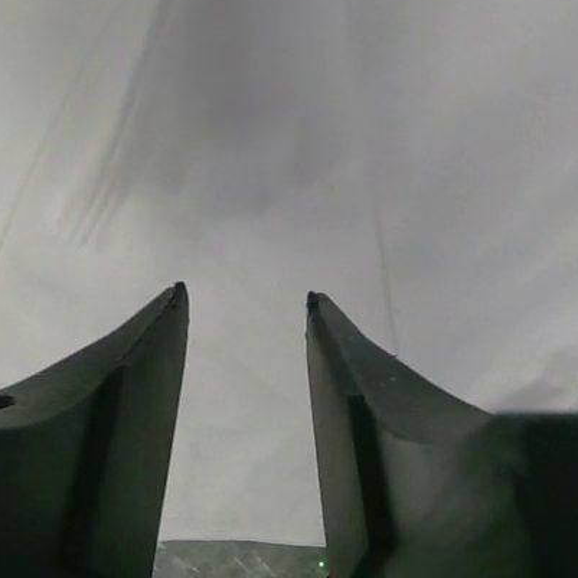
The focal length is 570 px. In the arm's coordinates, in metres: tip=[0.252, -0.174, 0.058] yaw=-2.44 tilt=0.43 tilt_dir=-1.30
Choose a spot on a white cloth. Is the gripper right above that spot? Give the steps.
White cloth: at (436, 105)
Going straight down, the gripper lands at: (225, 220)
Offset right in the picture: about 0.069 m
Offset up in the picture: about 0.037 m
Picture right, in the arm's axes = (cos(yaw), sin(yaw)) = (cos(-2.44), sin(-2.44)) = (-0.764, -0.645)
Picture up, in the arm's axes = (-sin(yaw), cos(yaw)) = (0.645, -0.764)
Move = offset right * picture right + offset up * picture up = 0.069 * (-0.764, -0.645) + 0.037 * (0.645, -0.764) = (-0.029, -0.073) m
New position = tip + move = (0.252, -0.174) + (-0.029, -0.073) = (0.223, -0.247) m
Distance to move = sqrt((-0.029)^2 + (-0.073)^2) = 0.079 m
Lined up (within 0.02 m)? 0.079 >= 0.02, so no
